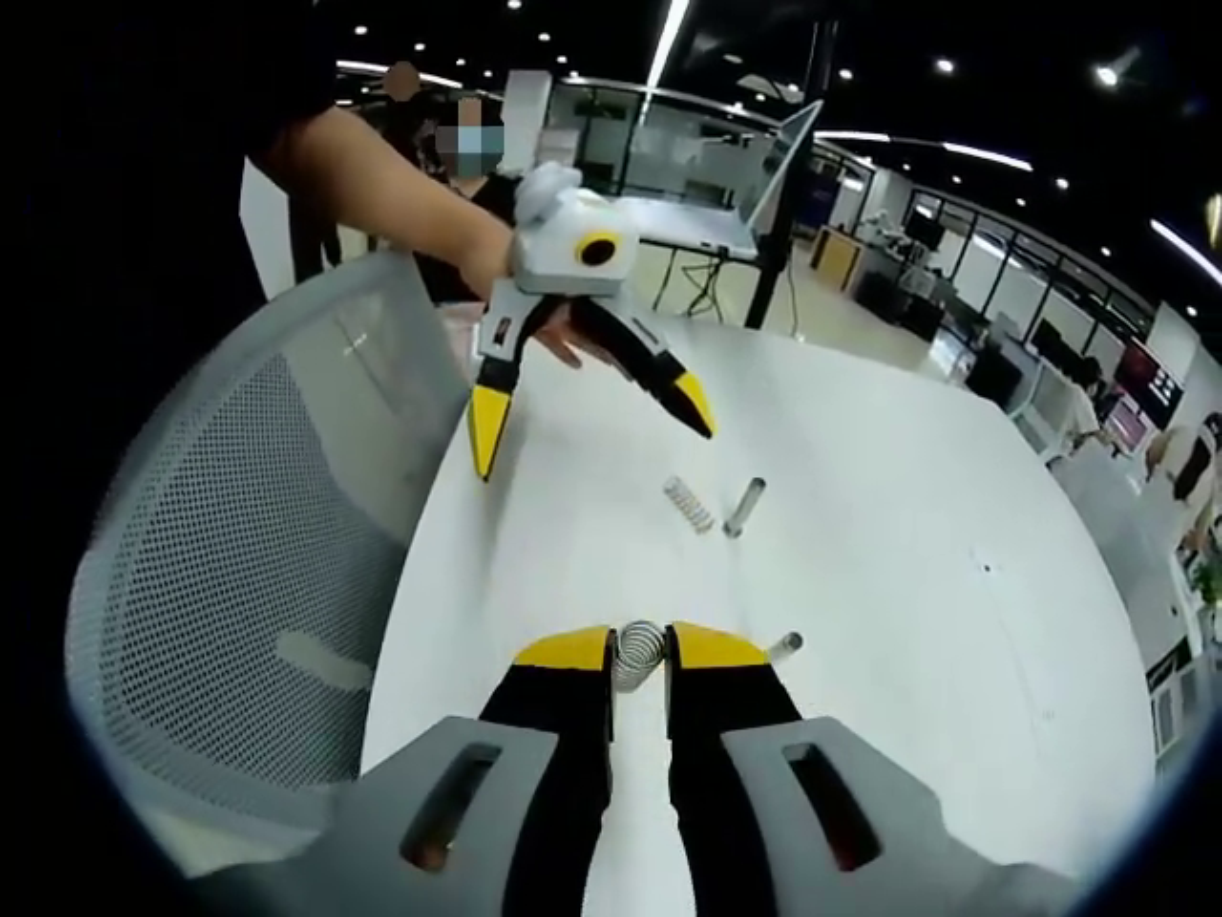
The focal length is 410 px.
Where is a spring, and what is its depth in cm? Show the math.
Position in the image: (680, 495)
Edge pixels: (668, 480), (710, 530)
Size in pixels = √((710 - 668)² + (530 - 480)²) = 65 px
True size ≈ 5.5 cm
Distance from the camera = focal length · true size / size in pixels = 410 · 5.5 / 65 = 34.7 cm
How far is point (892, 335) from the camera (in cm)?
352.7
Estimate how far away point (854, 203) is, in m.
4.344
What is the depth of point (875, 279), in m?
3.824
